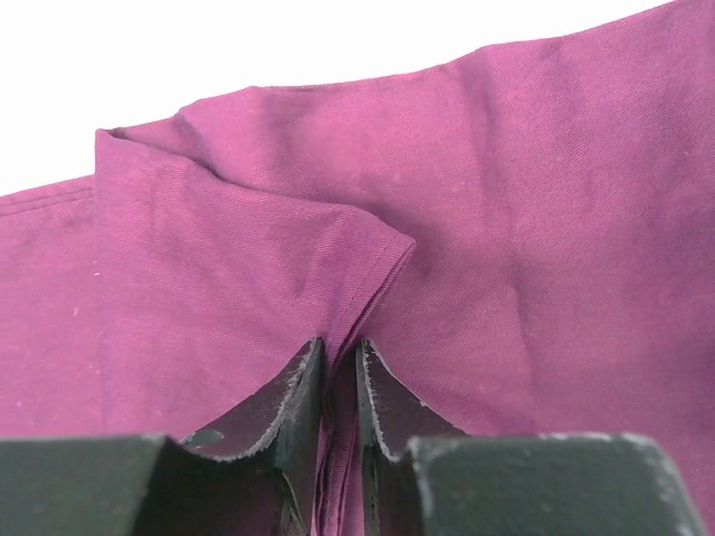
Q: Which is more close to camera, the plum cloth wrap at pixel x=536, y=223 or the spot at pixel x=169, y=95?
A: the plum cloth wrap at pixel x=536, y=223
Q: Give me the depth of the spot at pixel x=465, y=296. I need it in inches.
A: roughly 6.2 in
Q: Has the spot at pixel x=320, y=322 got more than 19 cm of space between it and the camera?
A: no
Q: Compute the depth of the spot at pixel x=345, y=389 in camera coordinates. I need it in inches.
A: roughly 5.9 in
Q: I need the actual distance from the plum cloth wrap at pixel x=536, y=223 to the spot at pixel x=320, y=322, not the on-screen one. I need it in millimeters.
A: roughly 81 mm
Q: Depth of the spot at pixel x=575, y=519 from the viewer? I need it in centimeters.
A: roughly 3.0 cm
